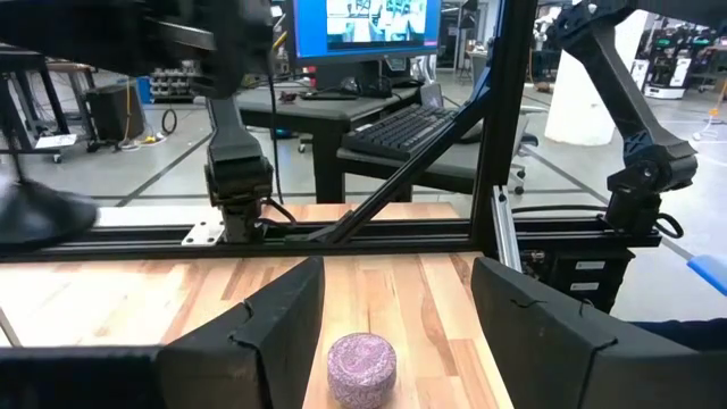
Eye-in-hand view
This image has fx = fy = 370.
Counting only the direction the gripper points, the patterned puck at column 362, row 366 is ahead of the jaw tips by 15.1 centimetres.
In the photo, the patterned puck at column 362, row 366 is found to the left of the gripper.
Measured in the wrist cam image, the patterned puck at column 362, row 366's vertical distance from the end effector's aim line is 17.8 centimetres down.
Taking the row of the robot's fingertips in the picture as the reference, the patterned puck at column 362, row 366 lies below it.
